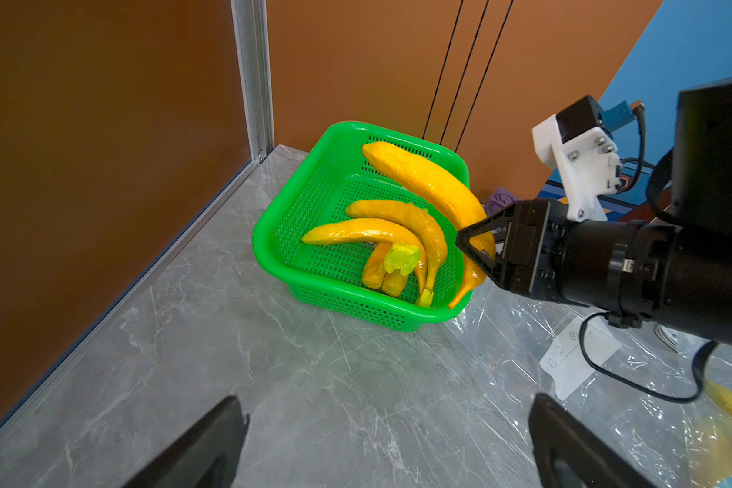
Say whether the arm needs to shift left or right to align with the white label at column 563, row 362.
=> right
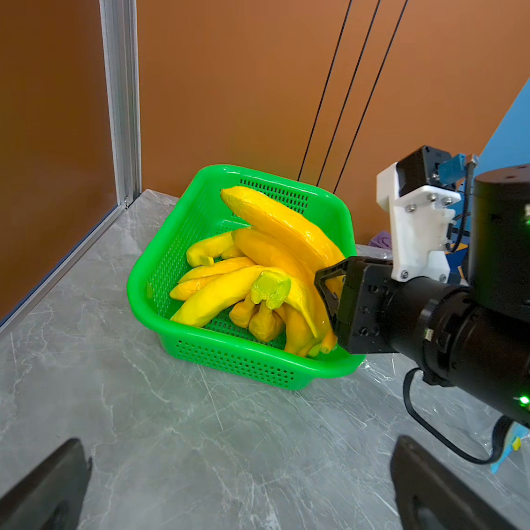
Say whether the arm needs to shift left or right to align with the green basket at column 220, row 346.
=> left
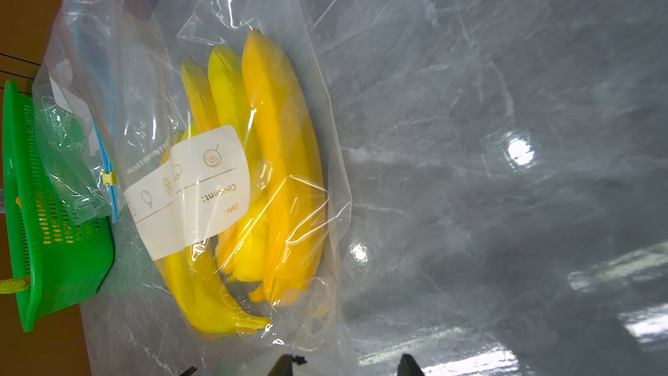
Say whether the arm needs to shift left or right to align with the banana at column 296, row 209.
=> left
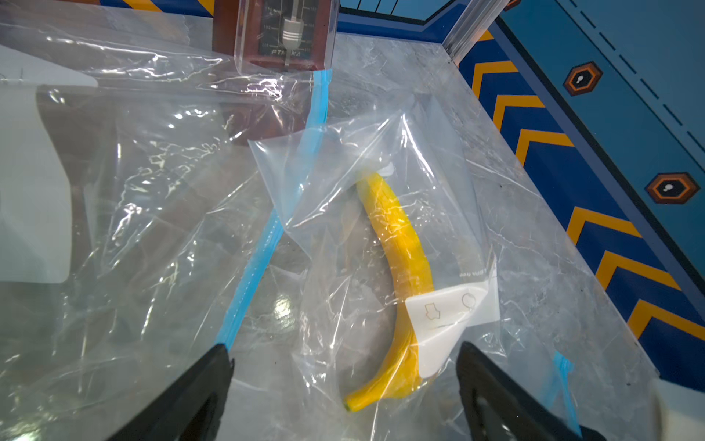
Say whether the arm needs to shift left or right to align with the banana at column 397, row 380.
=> right
